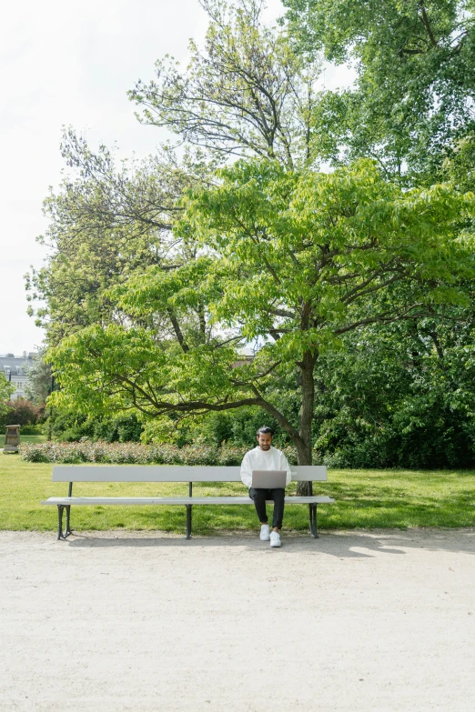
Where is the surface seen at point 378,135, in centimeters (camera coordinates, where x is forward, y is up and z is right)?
(1470, 482, 306)

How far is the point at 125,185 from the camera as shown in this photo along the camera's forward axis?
1769 cm

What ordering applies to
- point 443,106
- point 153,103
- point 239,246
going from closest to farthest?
point 239,246 < point 443,106 < point 153,103

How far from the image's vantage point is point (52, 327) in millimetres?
18969

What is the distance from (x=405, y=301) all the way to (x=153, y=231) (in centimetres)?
859

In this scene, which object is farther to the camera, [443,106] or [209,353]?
[443,106]

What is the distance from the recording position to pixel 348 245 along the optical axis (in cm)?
968

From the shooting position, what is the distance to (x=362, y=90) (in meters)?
14.5

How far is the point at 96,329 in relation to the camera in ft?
31.8

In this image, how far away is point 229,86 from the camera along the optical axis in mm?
17312

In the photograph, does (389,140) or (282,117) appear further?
(282,117)

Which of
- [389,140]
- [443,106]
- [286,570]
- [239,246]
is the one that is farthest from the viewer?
[389,140]

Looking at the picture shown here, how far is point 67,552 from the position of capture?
7.36 metres

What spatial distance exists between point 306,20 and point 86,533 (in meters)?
13.5

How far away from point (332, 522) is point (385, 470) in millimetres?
9972

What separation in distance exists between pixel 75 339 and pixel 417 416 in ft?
37.1

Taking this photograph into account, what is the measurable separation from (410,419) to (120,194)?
9618 millimetres

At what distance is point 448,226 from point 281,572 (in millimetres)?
5334

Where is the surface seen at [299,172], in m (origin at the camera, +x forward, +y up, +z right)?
(11.61, 3.16, 1.07)

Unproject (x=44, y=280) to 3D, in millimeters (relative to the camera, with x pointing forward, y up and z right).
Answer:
(19781, 2215, -5670)

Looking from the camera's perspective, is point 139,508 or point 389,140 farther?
point 389,140

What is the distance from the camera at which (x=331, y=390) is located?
1852 centimetres

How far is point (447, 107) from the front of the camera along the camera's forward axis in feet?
41.5
